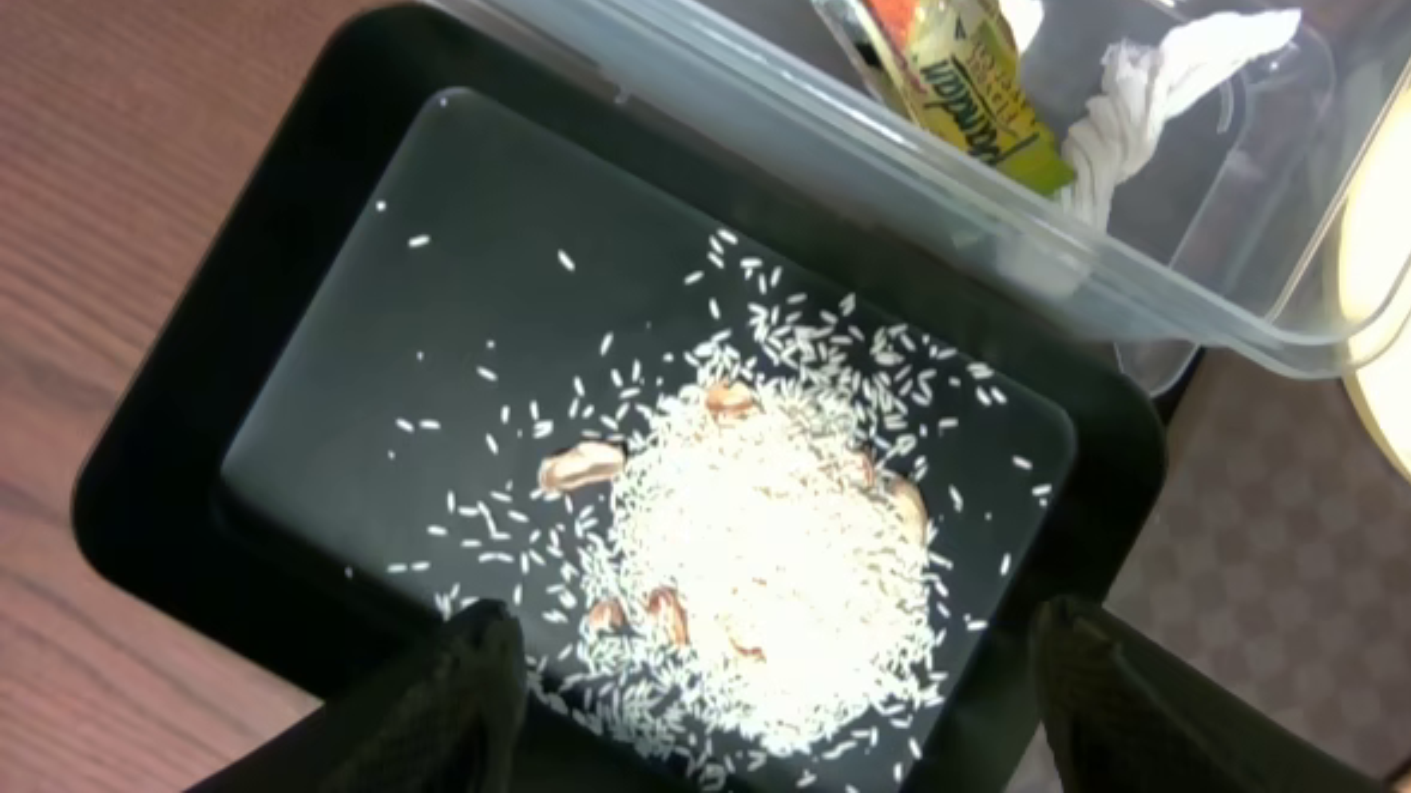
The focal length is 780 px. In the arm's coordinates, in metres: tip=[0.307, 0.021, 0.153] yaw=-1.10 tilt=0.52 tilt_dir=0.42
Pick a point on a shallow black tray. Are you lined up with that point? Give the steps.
Shallow black tray: at (221, 566)
Where the gripper would land: (755, 499)
Offset right in the image ≈ -0.171 m
Offset up in the image ≈ -0.023 m
Image right, in the arm's axes = (cos(yaw), sin(yaw)) = (cos(-1.10), sin(-1.10)) = (0.454, -0.891)
Image up, in the arm's axes = (-sin(yaw), cos(yaw)) = (0.891, 0.454)
Move = offset right · image right + offset up · image up = -0.171 · (0.454, -0.891) + (-0.023) · (0.891, 0.454) = (-0.098, 0.142) m
New position = tip + move = (0.307, 0.021) + (-0.098, 0.142) = (0.209, 0.163) m
Distance to move = √((-0.098)² + 0.142²) = 0.173 m
Lined up (within 0.02 m)? 0.173 ≥ 0.02, so no
